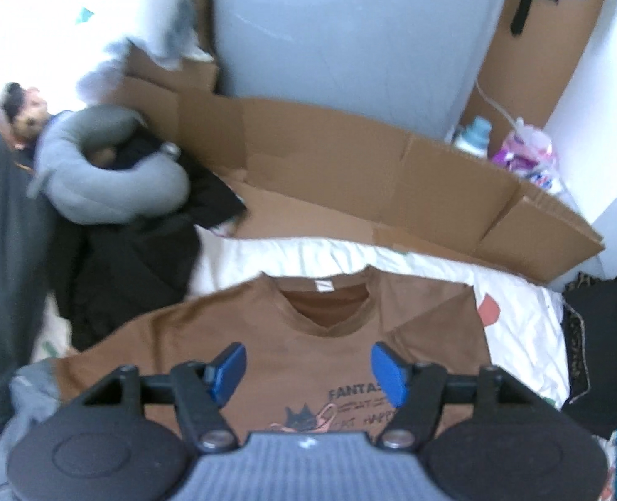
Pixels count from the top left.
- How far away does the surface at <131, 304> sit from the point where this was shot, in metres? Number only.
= 0.368
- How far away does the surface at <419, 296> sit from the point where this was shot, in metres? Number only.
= 0.480
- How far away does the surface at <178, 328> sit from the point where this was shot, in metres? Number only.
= 0.373
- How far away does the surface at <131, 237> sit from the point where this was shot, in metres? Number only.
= 0.375
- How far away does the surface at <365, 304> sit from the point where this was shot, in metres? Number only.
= 0.456
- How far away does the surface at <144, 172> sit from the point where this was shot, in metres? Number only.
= 0.386
